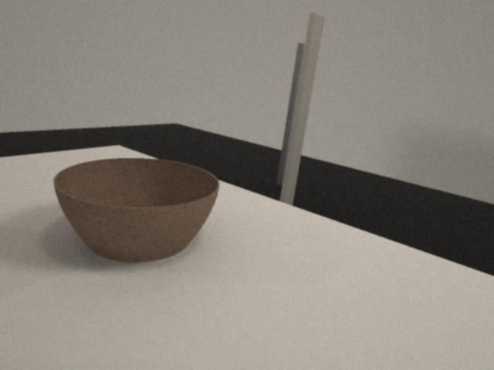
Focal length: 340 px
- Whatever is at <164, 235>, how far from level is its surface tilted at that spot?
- 69 degrees
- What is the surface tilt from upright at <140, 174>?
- 16 degrees
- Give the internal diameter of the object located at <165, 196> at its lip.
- 4.7 inches
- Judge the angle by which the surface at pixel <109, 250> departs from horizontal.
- 62 degrees
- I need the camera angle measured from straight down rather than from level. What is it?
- 72 degrees
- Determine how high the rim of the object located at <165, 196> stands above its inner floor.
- 1.8 inches
